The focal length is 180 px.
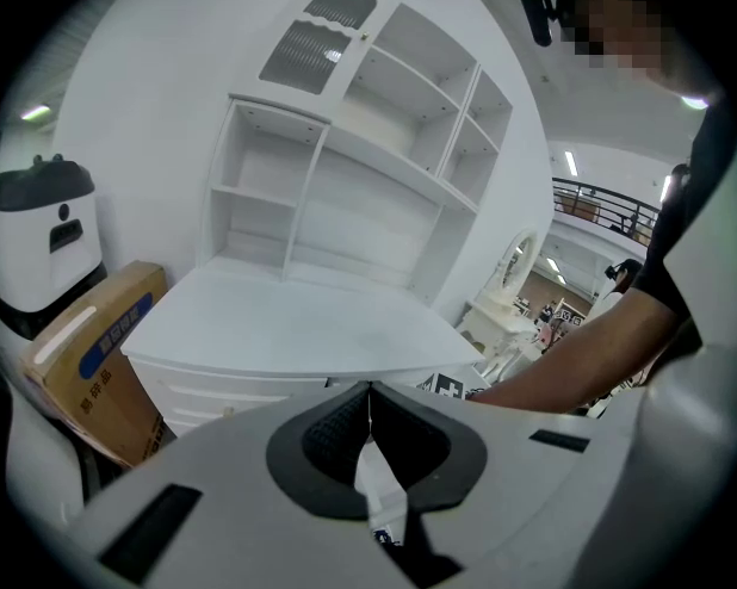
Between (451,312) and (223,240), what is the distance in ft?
5.065

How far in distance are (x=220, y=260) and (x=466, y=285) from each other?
1507mm

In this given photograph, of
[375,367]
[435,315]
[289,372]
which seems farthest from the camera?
[435,315]

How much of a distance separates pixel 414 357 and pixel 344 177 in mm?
731

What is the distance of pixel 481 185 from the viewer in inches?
26.67

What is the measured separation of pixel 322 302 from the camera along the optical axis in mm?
549

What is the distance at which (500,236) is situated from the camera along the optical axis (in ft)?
3.896

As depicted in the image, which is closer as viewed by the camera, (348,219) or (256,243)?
(256,243)

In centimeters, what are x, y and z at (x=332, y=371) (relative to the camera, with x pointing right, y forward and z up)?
(-7.0, 33.1, -15.0)

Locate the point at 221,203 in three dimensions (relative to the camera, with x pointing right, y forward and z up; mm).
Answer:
(-482, 455, 299)

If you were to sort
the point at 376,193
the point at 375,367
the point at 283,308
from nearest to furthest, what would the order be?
1. the point at 375,367
2. the point at 283,308
3. the point at 376,193

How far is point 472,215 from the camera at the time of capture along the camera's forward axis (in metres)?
0.726

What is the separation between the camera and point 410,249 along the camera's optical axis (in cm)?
96.0

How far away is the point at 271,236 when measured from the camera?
2.241 ft

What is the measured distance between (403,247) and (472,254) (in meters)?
0.595

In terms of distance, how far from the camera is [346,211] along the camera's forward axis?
748 millimetres

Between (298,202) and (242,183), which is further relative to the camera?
(242,183)

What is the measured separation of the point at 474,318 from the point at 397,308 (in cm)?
98.8

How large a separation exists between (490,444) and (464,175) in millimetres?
1067

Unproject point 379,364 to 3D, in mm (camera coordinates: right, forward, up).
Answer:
(26, 402, -162)

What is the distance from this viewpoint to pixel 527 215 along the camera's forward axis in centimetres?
120.9

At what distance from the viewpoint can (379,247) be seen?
0.892 meters

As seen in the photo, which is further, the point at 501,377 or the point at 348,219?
the point at 501,377
